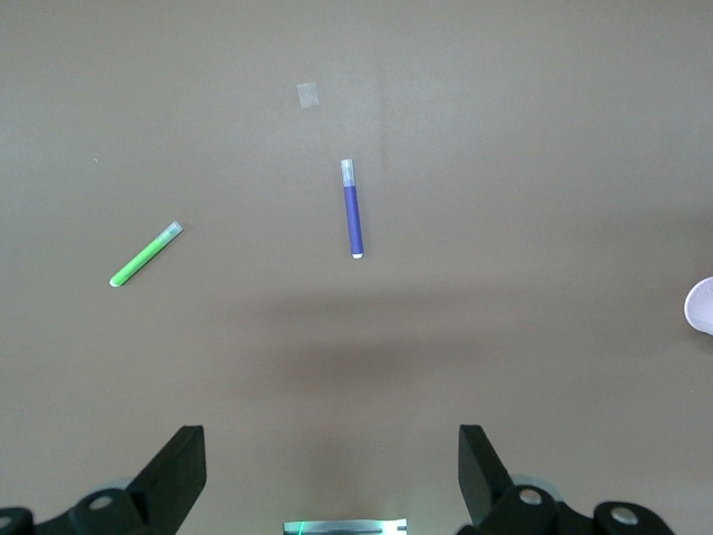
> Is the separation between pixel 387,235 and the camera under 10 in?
No.
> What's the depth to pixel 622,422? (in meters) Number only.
0.633
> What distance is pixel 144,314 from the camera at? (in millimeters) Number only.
625
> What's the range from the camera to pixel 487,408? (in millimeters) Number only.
636
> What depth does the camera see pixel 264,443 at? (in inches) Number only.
26.0
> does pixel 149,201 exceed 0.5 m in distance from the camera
Yes.
